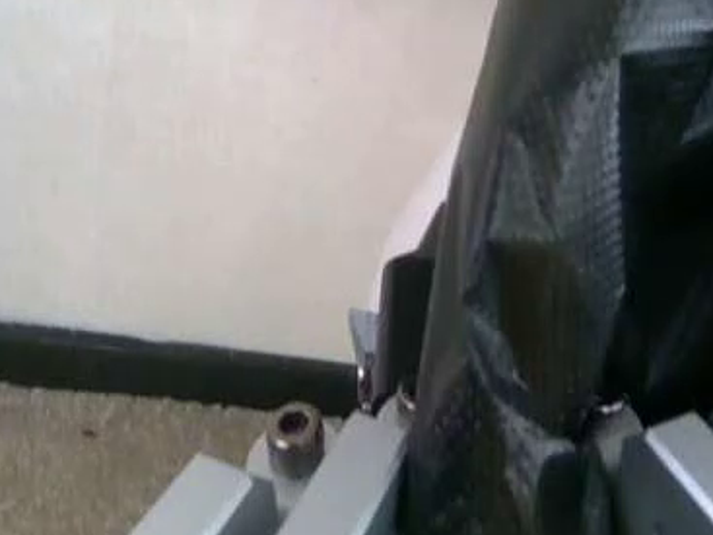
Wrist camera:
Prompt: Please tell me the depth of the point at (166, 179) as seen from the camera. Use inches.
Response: 17.1

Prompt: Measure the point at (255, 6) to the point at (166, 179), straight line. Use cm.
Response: 11.6

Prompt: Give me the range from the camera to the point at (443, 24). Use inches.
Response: 15.4

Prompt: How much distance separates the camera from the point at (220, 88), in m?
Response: 0.400

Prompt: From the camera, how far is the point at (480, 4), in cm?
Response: 38.7

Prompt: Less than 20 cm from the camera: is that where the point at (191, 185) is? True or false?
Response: false

